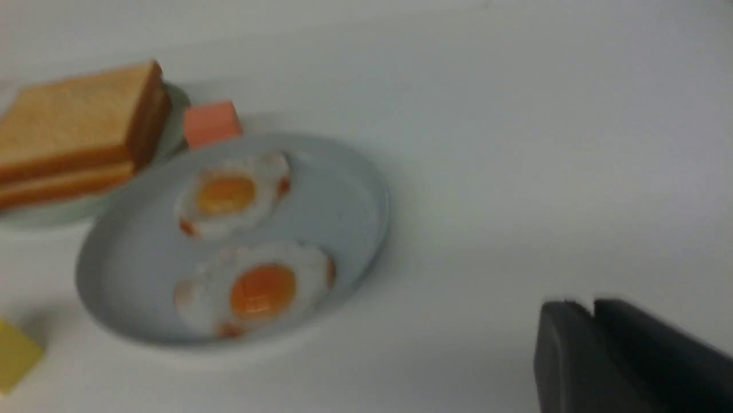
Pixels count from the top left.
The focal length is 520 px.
Checking: how far is the grey plate at (355, 201) from my camera right now? Tell me briefly.
=> The depth at the grey plate at (355, 201) is 0.335 metres.
Does the point at (418, 332) sit beyond the 0.6 metres mark from the camera? Return a boolean.
=> false
depth of the point at (604, 125) relative to the point at (658, 312), how much more
Answer in a sentence.
=> Relative to the point at (658, 312), the point at (604, 125) is further back by 0.103 metres.
Depth reading at the point at (345, 282)? Tell me briefly.
=> The point at (345, 282) sits 0.287 metres from the camera.
please estimate depth for the point at (693, 148)
Answer in a sentence.
=> The distance between the lens and the point at (693, 148) is 0.328 metres.
Depth to the point at (100, 200), please. Tell me briefly.
=> The point at (100, 200) is at a depth of 0.367 metres.
Tell me the distance between the camera and the point at (557, 329). Answer in a sentence.
=> Looking through the camera, the point at (557, 329) is about 0.097 metres away.
